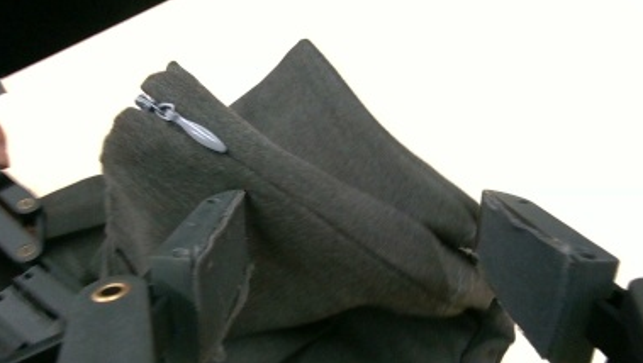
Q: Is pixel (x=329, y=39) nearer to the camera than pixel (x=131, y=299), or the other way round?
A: pixel (x=131, y=299)
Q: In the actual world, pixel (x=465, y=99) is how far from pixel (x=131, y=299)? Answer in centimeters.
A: Around 26.3 cm, point to point.
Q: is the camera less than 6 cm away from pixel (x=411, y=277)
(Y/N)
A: N
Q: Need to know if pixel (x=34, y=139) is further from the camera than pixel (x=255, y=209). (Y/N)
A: Y
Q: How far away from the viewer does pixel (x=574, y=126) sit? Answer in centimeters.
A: 23.9 cm.
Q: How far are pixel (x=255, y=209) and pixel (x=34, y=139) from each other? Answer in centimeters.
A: I'd say 30.6 cm.
